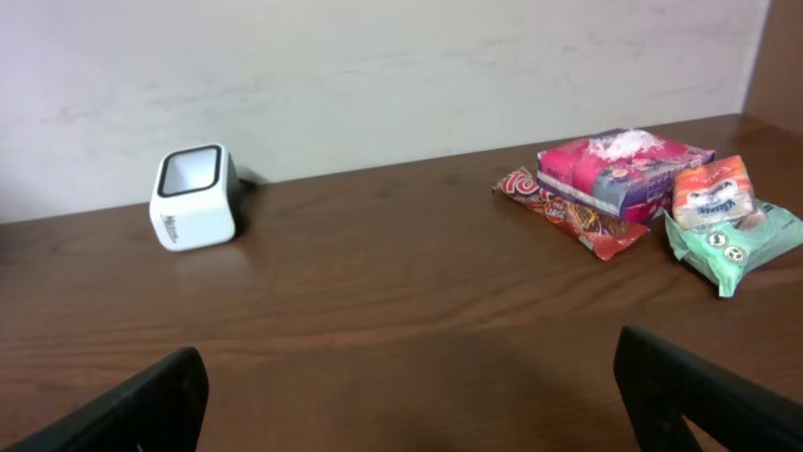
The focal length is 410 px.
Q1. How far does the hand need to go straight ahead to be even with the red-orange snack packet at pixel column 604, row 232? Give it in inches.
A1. About 10.5in along the axis.

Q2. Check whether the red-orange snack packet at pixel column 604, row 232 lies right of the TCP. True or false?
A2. True.

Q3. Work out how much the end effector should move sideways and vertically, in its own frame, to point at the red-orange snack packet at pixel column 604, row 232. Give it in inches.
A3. The gripper should go 7.4in to the right and 3.6in down.

